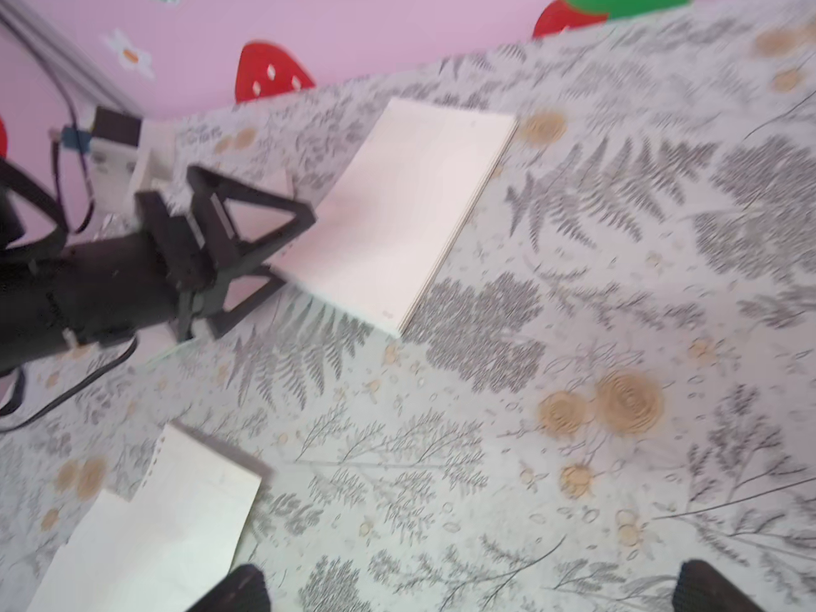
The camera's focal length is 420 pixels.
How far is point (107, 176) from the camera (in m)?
0.27
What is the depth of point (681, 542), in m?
0.23
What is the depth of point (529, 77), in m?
0.40
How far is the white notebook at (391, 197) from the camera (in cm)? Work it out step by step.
Physical size ≈ 22.0 cm
Opposite edges: (331, 303), (443, 107)
Size in the image = √((443 - 331)² + (303 - 107)²) = 226 px
Distance from the camera = focal length · physical size / size in the image = 420 · 22.0 / 226 = 40.9 cm
